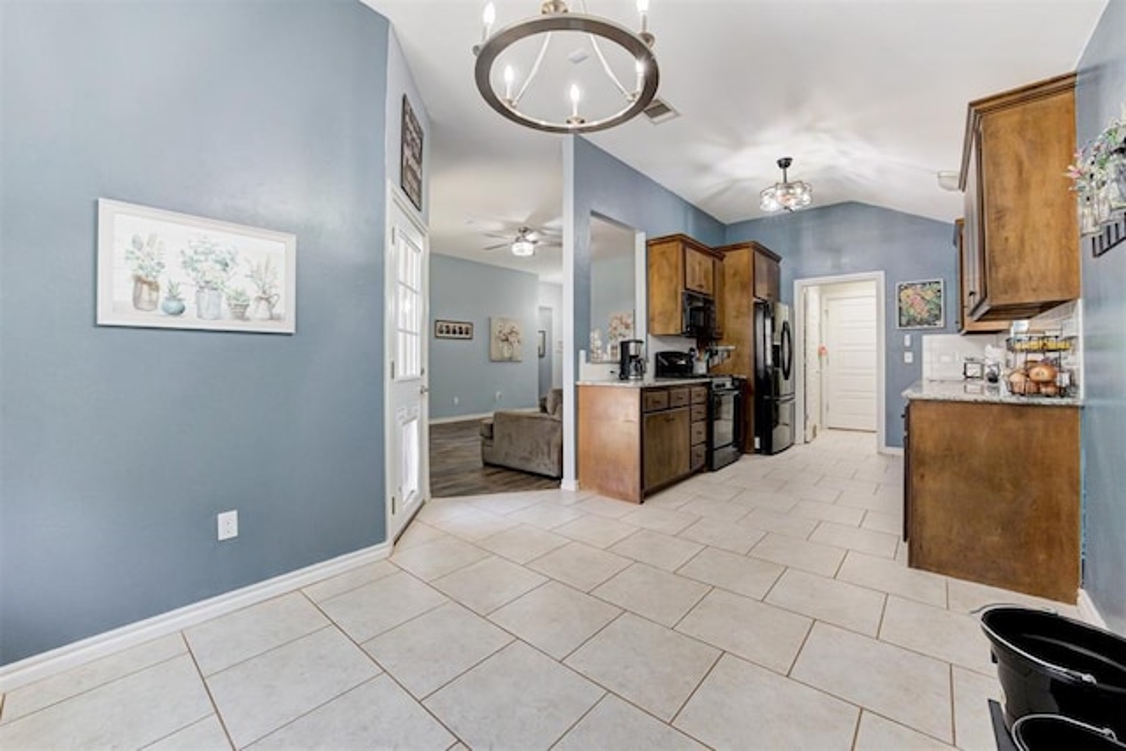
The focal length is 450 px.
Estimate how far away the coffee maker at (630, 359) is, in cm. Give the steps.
Opposite edges: (631, 338), (631, 379)
Physical size ~ 37.9 cm
Size in the image = 379 - 338 = 41 px
Distance = focal length * physical size / size in the image = 450 * 37.9 / 41 = 416.0 cm
